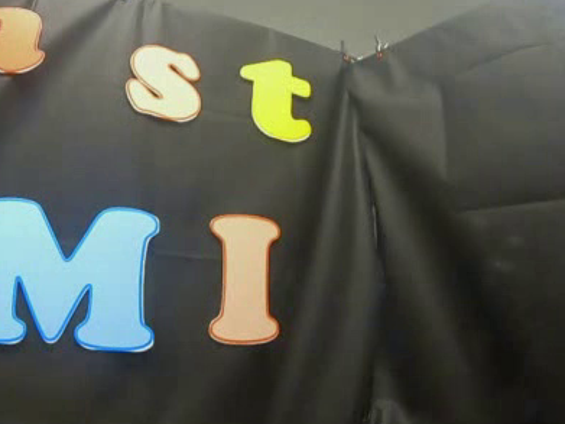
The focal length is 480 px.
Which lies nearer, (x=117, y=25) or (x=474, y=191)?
(x=474, y=191)

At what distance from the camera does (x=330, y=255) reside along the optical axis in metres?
1.133

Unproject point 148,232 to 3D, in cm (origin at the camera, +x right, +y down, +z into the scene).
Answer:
(-27.6, 4.6, 93.4)

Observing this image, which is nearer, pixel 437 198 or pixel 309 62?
pixel 437 198

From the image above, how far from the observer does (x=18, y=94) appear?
0.884m

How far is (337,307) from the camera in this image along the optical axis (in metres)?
1.085

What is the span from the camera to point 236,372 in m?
0.945

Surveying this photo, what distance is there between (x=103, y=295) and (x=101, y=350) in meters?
0.124

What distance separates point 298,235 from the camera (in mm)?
1137

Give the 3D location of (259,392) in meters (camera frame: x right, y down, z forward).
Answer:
(-0.034, 0.446, 0.960)

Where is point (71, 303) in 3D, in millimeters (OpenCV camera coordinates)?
(-398, 195, 806)

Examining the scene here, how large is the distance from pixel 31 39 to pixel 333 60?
3.082ft

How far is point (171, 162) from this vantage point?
1026 mm

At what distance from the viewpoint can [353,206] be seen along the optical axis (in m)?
1.205

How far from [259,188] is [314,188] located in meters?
0.166

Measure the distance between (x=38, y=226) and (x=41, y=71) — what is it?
1.421 ft

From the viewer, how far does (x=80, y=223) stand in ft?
2.849

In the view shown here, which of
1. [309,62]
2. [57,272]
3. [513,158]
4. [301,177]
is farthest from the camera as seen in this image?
[309,62]

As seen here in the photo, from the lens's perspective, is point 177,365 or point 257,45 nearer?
point 177,365

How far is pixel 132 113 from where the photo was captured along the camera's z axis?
40.10 inches

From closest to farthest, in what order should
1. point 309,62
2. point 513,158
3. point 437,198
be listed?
point 513,158
point 437,198
point 309,62

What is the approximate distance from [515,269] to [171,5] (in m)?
1.162

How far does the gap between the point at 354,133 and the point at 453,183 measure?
1.332 ft
